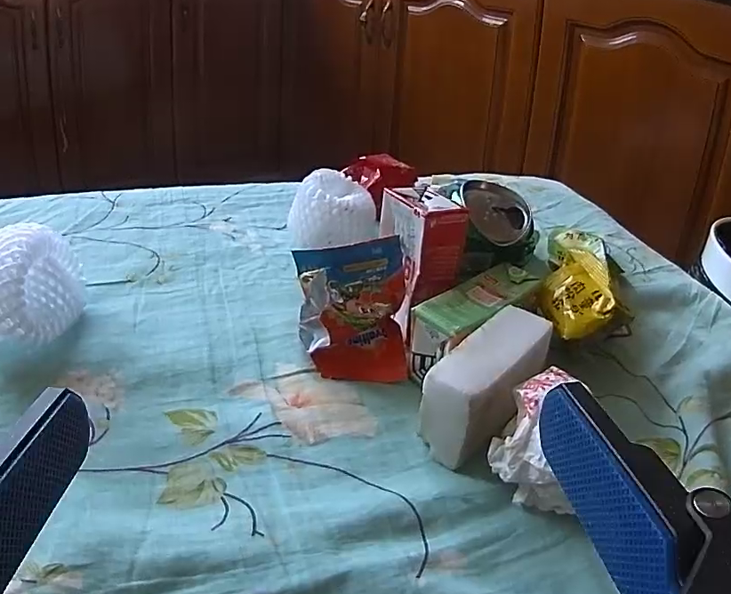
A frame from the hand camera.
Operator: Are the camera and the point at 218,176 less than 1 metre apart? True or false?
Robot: False
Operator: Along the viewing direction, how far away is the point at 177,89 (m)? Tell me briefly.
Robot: The depth is 1.388 metres.
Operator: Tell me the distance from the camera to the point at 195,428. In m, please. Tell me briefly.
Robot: About 0.252 metres from the camera.
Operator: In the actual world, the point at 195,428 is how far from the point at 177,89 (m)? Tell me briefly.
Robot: It's about 1.375 metres.
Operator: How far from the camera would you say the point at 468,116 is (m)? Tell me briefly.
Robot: The depth is 1.071 metres.
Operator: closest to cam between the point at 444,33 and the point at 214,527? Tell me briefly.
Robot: It looks like the point at 214,527 is nearer.
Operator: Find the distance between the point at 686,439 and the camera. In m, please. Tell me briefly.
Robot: It's roughly 0.250 metres from the lens.
